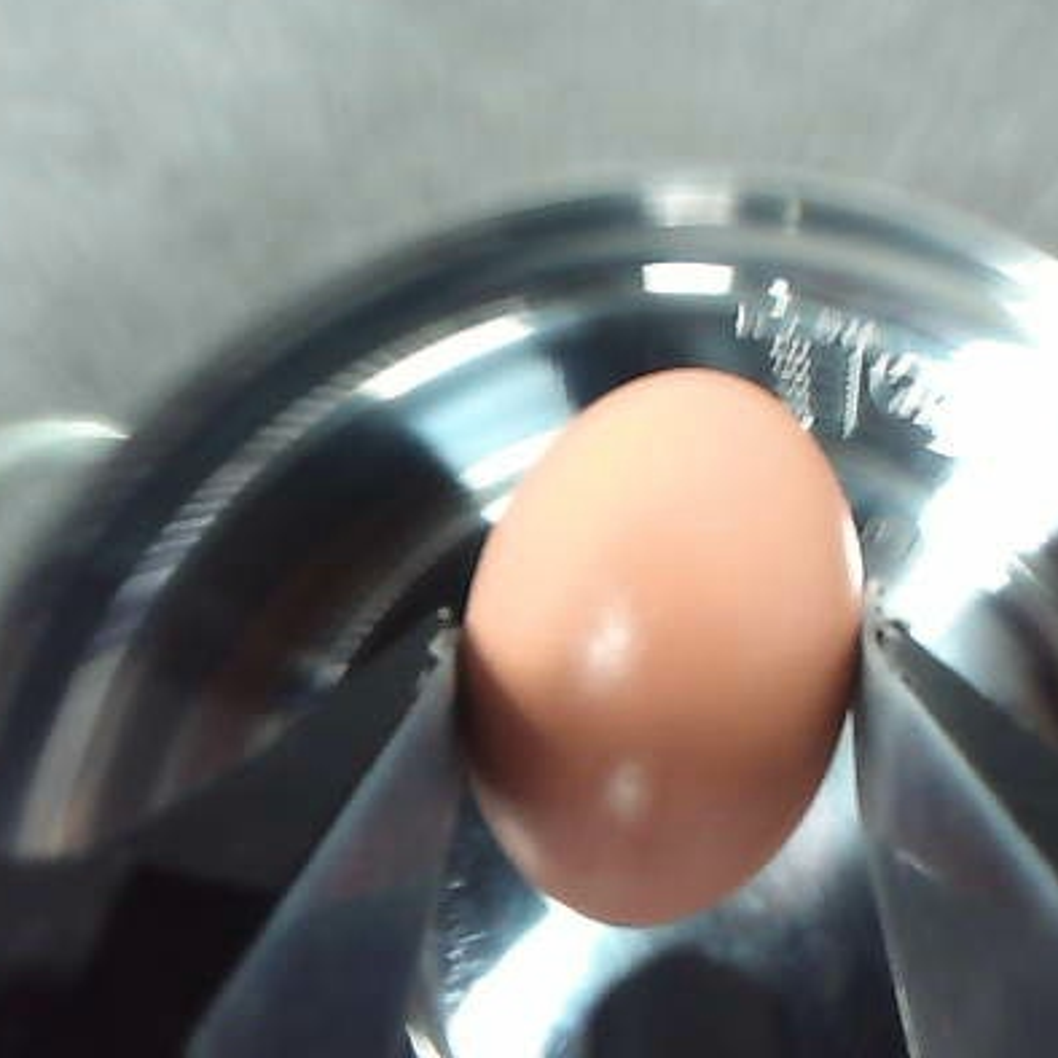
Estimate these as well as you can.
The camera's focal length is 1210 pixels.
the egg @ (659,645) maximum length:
5.6 cm
